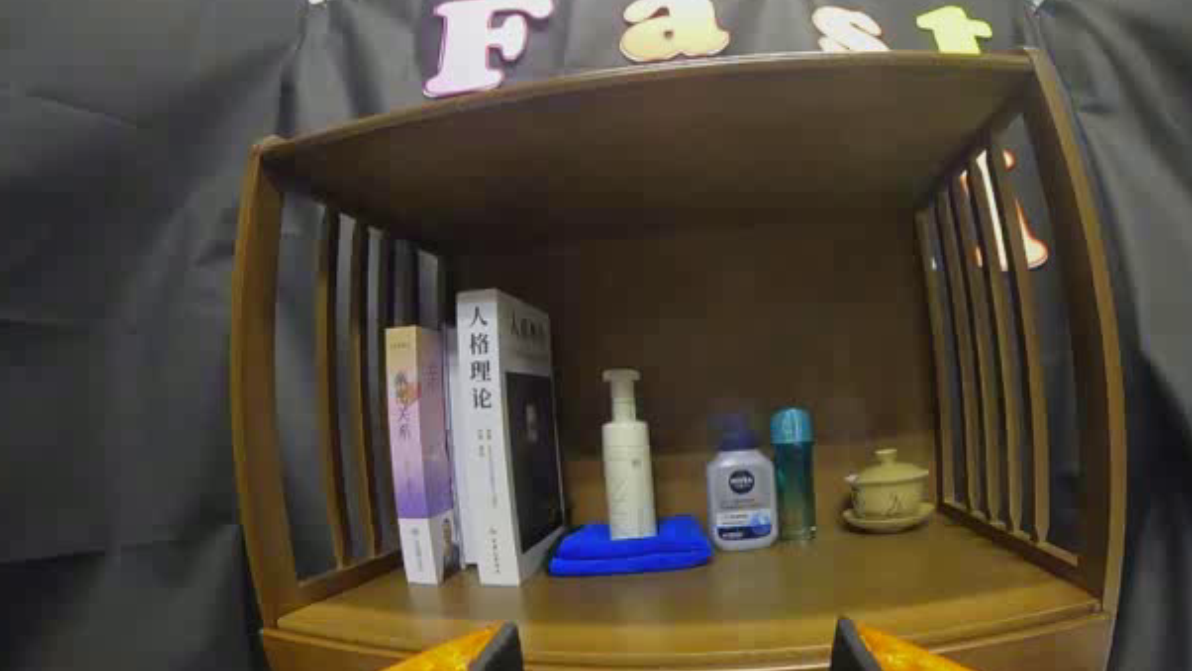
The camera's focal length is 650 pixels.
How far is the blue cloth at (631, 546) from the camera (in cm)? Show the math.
True size ≈ 12.9 cm
Endpoints: (553, 556), (705, 538)
Size in pixels = √((705 - 553)² + (556 - 538)²) = 153 px
Depth = focal length × true size / size in pixels = 650 × 12.9 / 153 = 54.8 cm
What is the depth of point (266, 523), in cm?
36.1
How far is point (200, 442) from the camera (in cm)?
76.9
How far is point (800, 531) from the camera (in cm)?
58.0
